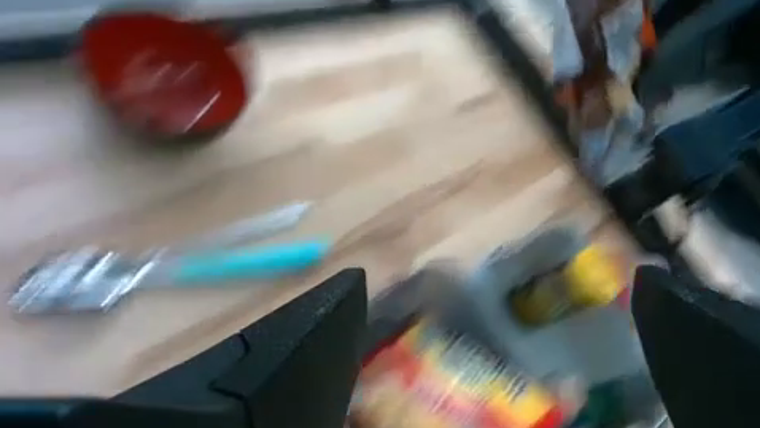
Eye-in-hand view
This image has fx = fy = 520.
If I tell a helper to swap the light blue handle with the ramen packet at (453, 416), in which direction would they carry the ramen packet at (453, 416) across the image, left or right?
left
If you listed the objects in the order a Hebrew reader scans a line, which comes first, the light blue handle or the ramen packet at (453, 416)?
the ramen packet
